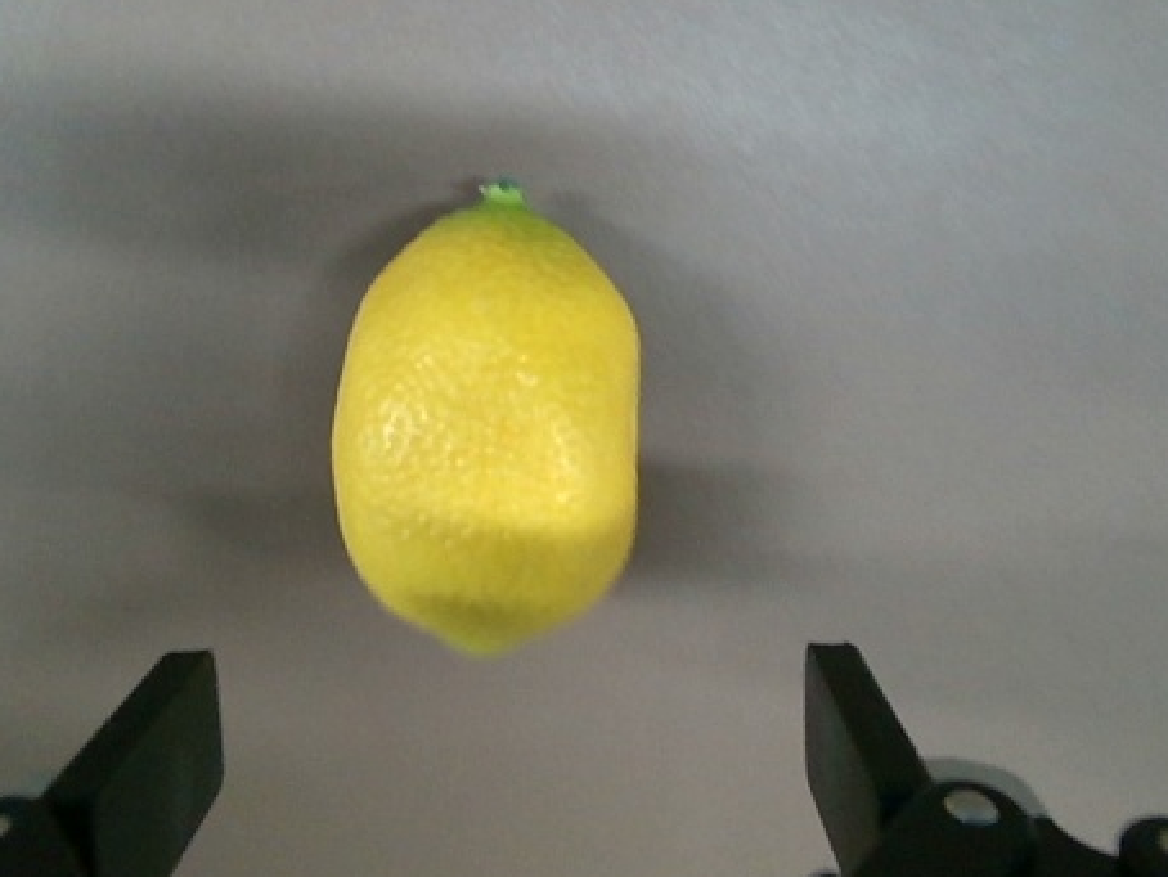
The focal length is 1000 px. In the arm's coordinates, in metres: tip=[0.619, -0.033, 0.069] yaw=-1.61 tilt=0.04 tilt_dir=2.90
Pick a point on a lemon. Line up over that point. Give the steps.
Lemon: at (484, 415)
Spot straight below the gripper: (518, 621)
Gap right in the image ~ -0.005 m
Gap up in the image ~ 0.039 m
Image right, in the arm's axes = (cos(yaw), sin(yaw)) = (cos(-1.61), sin(-1.61)) = (-0.039, -0.999)
Image up, in the arm's axes = (-sin(yaw), cos(yaw)) = (0.999, -0.039)
Move = gap right * image right + gap up * image up = -0.005 * (-0.039, -0.999) + 0.039 * (0.999, -0.039) = (0.039, 0.003) m
Target = tip + move = (0.619, -0.033) + (0.039, 0.003) = (0.658, -0.030) m
Distance to move = sqrt(0.039**2 + 0.003**2) = 0.039 m
Already lined up (within 0.02 m)? 0.039 >= 0.02, so no
